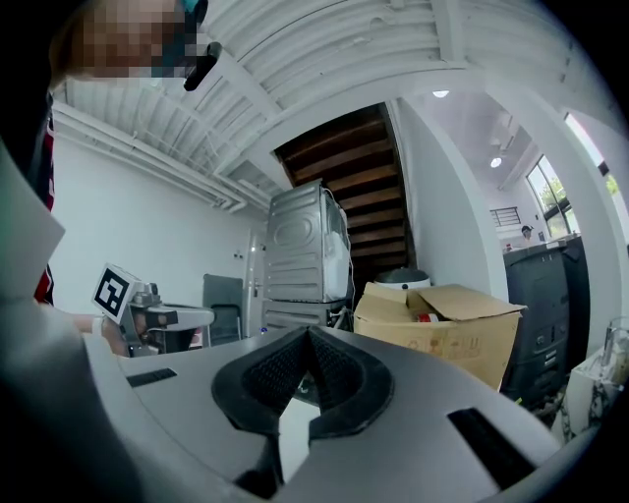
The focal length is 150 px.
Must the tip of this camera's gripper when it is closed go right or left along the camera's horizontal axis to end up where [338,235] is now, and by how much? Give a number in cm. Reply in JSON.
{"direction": "right", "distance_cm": 17.4}

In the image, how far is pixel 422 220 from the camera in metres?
1.441

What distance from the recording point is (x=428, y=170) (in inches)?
35.58

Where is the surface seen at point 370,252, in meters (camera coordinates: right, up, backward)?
(0.861, -0.037, -2.232)

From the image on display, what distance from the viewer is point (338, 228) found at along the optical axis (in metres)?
1.141

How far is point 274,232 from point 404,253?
1.967m

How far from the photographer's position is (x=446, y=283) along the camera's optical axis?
0.907 meters

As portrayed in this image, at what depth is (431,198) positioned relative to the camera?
1.003 m

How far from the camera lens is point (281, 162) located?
61.20 inches

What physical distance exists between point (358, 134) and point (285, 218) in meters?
1.164

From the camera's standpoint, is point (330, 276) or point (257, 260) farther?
point (257, 260)

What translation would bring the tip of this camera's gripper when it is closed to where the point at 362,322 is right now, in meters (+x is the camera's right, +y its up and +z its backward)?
(0.160, -0.180, -0.333)

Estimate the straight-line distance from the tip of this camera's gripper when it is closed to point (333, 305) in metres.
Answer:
0.771

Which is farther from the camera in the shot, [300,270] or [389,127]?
[389,127]

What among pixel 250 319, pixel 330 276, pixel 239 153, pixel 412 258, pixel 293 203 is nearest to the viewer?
pixel 330 276

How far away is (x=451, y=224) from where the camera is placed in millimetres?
737

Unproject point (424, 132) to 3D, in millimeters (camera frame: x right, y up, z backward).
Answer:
(764, 830, -729)

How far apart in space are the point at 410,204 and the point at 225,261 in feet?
9.512

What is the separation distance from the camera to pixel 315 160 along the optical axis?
5.268ft

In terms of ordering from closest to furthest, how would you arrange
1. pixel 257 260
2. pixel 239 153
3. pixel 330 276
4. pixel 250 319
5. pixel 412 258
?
pixel 330 276 → pixel 239 153 → pixel 412 258 → pixel 250 319 → pixel 257 260

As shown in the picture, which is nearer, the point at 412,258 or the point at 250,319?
the point at 412,258

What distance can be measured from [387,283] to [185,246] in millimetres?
2490

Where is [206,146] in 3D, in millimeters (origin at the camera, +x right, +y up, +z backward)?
(-1370, 1319, -1406)

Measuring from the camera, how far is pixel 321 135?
4.505 feet

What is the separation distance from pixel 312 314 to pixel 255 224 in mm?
2416

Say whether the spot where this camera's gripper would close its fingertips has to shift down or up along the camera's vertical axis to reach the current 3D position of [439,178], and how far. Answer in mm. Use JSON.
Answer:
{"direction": "up", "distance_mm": 534}

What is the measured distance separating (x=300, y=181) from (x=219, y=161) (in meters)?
1.188
